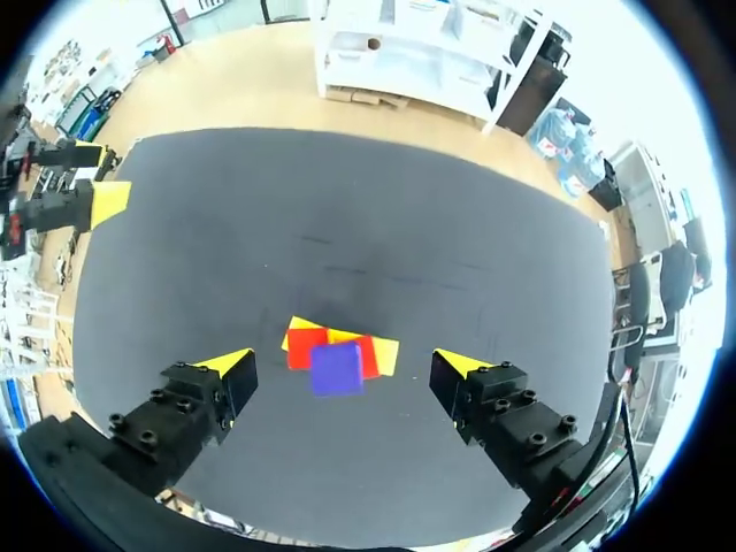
d(the surface at <184, 105>, the purple cube near <337, 372>): 2185 mm.
closer to viewer the surface at <380, 278> vs the purple cube near <337, 372>: The purple cube near <337, 372>.
range to the surface at <208, 160>: 334 mm.
